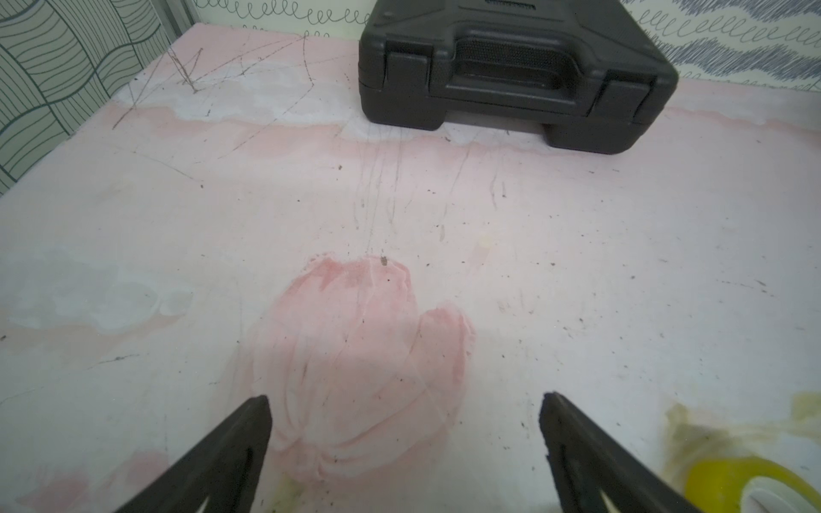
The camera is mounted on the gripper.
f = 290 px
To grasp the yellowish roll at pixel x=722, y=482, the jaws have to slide right.
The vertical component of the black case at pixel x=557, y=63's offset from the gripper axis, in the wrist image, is 4.3 inches up.
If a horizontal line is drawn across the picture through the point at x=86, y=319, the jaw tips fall below it.
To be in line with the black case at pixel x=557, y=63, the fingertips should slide 4.7 inches to the right.
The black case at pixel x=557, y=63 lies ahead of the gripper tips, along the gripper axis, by 7.9 inches.
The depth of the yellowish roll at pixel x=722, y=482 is 4.6 inches.
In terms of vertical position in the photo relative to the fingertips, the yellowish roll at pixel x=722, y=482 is further down.
